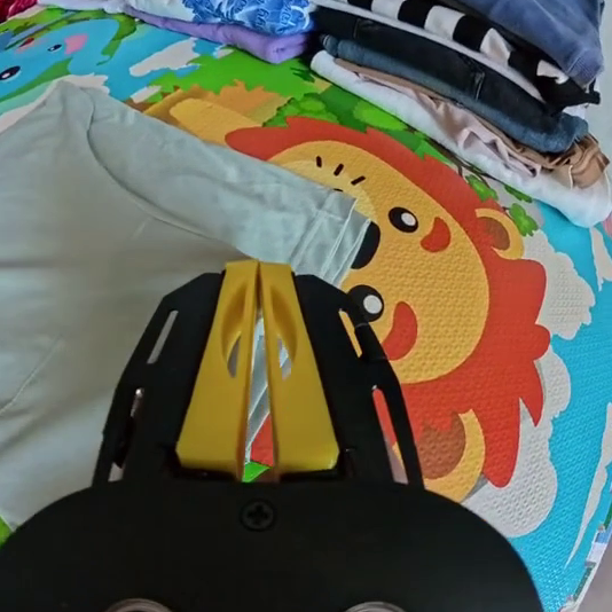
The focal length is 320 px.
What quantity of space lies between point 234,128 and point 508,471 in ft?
1.462

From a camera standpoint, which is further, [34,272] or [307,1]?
[307,1]

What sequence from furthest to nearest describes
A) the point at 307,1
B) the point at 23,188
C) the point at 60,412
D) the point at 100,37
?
the point at 100,37 → the point at 307,1 → the point at 23,188 → the point at 60,412

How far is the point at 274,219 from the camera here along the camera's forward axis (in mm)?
275

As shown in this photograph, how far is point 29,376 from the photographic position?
0.178m

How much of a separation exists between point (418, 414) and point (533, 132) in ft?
1.188

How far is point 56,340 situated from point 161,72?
41.3 cm

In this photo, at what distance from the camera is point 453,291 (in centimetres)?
29.4

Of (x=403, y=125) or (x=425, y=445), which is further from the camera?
(x=403, y=125)

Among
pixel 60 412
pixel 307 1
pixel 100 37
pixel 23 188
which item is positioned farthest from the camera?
pixel 100 37

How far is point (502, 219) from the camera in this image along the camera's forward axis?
0.359 metres

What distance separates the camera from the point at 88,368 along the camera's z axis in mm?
194

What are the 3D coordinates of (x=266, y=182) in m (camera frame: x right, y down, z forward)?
(-0.036, -0.117, 0.291)

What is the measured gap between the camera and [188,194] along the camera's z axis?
269mm

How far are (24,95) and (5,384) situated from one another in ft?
1.513

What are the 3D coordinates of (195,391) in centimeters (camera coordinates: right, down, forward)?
(-2.5, 2.0, 7.1)

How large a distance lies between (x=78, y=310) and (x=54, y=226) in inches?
3.56

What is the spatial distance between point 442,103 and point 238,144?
0.277 m

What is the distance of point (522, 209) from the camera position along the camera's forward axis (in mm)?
382

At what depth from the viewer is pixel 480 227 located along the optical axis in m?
0.341

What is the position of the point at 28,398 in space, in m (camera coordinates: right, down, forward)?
(-0.195, 0.074, 0.172)

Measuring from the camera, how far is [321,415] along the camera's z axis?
0.071m

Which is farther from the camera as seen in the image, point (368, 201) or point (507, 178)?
point (507, 178)
